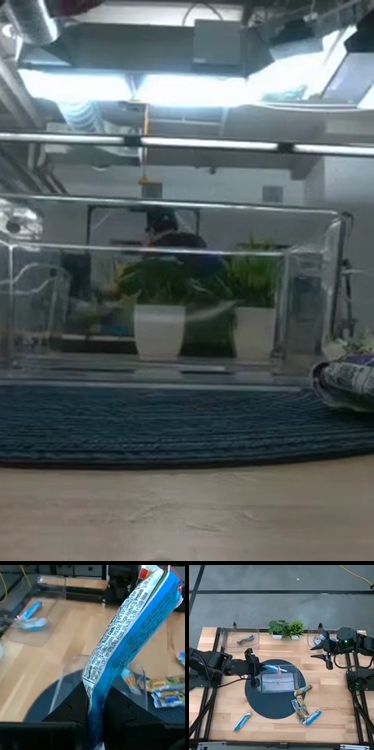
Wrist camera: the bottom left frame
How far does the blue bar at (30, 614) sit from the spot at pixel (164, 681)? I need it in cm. 47.8 cm.
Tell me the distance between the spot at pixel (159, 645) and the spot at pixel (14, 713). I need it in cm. 44.3 cm.
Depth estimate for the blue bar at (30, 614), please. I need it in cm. 58.0 cm.
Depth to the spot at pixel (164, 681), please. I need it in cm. 41.4 cm.
